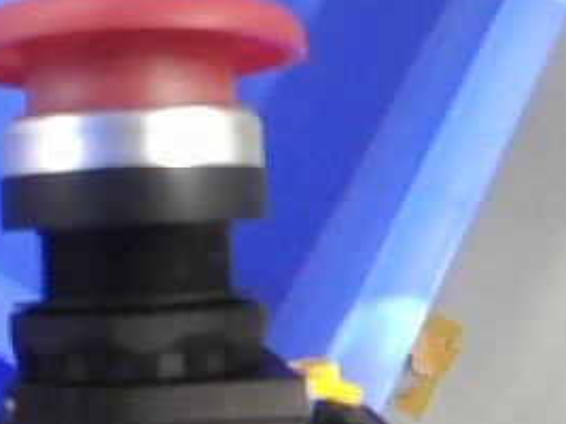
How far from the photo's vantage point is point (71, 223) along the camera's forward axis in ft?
0.351

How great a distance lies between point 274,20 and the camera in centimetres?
11.5

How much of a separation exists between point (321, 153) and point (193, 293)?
0.320 metres

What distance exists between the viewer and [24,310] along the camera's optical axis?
11.0 cm

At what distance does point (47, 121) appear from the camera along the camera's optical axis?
0.354ft

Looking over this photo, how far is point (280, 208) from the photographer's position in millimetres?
412

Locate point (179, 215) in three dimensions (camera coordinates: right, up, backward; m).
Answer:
(-0.011, 0.000, -0.107)

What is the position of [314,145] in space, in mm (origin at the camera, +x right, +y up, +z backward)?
(13, 27, -430)

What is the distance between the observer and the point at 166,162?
0.107m

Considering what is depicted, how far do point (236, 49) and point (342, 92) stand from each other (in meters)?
0.327

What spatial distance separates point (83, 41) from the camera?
10.8cm

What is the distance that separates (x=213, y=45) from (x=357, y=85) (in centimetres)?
33.6

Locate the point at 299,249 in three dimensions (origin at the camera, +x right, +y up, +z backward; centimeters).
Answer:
(0.6, -1.4, -40.4)

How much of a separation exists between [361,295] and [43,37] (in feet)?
0.465

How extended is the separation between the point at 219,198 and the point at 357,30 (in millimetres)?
356

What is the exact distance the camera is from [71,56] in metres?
0.108

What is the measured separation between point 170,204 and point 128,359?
0.016 metres

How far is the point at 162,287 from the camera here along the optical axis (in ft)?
0.359
